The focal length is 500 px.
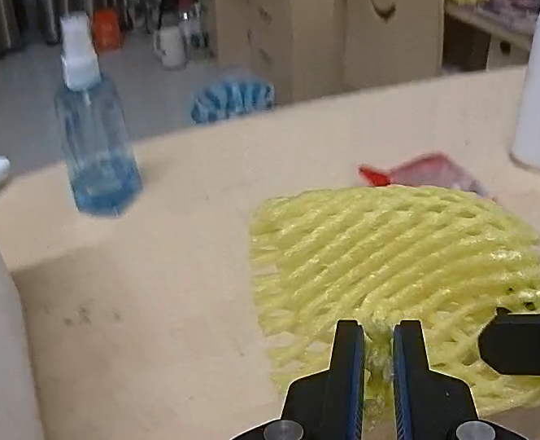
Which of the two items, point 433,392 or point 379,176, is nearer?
point 433,392

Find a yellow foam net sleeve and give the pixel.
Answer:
(389, 258)

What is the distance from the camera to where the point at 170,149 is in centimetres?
38.4

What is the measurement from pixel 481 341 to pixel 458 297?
14 millimetres

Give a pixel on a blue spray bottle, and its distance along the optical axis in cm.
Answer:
[93,128], 29.1 cm

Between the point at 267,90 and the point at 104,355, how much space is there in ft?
4.711

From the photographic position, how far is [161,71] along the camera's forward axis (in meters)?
2.495

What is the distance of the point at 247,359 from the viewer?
0.756 feet

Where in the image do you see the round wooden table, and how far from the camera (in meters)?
(178,291), 0.269 meters

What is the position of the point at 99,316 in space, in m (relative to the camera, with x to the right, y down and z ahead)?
(-0.093, 0.051, 0.256)

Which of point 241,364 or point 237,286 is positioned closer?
point 241,364

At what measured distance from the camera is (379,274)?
132 mm

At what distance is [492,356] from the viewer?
12.5cm

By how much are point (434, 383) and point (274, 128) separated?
0.328m

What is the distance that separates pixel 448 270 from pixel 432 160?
20.2cm

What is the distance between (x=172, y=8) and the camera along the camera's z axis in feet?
8.717

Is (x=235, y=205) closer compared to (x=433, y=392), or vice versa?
(x=433, y=392)

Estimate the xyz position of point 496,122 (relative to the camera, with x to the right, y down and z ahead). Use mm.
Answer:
(196, -86, 400)

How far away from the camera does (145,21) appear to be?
2.914 m

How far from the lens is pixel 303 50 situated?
1.576 metres

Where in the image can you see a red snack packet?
(430, 173)
